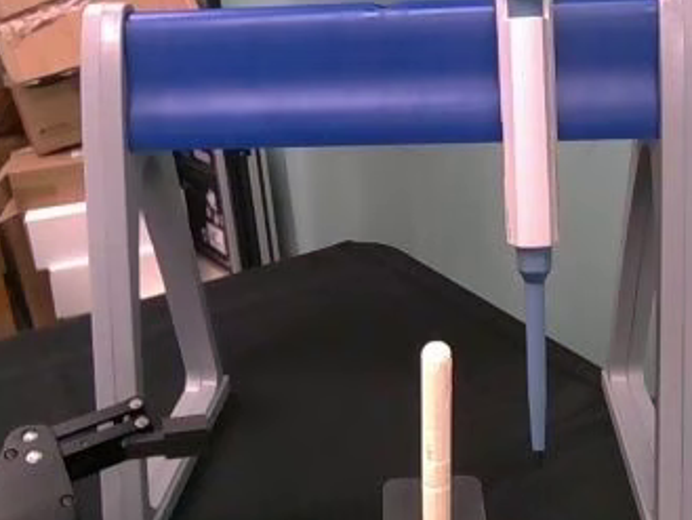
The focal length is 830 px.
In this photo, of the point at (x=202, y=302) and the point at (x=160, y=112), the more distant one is the point at (x=202, y=302).
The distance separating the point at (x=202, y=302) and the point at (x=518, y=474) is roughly 220 mm.
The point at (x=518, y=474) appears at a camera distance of 485 mm.
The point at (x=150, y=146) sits 410 mm from the camera.
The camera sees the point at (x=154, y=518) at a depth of 451 mm.
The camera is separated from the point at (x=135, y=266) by 421 mm.
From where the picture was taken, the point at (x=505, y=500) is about 467 mm away.
